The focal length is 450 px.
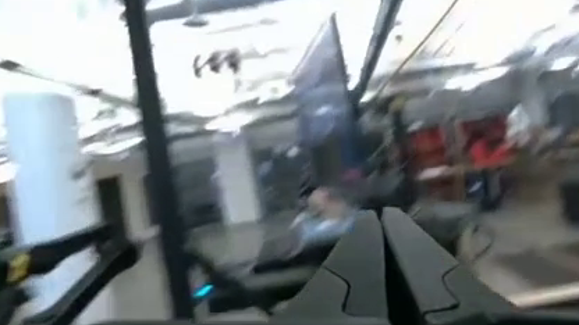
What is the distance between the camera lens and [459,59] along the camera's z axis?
466.4 centimetres

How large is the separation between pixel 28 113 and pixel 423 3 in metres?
3.978

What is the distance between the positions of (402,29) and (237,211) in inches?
105.78

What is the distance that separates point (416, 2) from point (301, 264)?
4251 millimetres

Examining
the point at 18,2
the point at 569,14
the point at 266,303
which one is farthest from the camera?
the point at 569,14

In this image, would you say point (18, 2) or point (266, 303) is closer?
point (266, 303)

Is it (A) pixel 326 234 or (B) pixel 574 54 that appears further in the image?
(B) pixel 574 54

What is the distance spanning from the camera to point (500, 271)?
365.3cm

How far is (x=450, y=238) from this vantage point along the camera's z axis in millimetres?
1191

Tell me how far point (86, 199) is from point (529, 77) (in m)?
4.515

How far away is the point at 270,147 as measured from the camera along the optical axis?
4.871 metres

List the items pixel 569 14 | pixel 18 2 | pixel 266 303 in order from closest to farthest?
pixel 266 303
pixel 18 2
pixel 569 14

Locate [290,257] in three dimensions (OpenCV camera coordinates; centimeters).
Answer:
(0.6, 27.5, 131.3)

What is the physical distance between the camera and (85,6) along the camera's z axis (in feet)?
12.642

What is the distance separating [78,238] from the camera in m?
0.918

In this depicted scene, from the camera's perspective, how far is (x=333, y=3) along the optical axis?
455.3cm

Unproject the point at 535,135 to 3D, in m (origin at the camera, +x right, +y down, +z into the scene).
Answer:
(2.559, -0.282, 4.467)

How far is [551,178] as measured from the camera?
4.384m

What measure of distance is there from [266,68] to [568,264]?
11.105 feet

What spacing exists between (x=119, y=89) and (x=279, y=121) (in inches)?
66.51

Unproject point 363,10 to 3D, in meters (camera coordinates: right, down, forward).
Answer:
(0.792, -1.609, 4.673)

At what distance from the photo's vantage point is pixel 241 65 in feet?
15.991
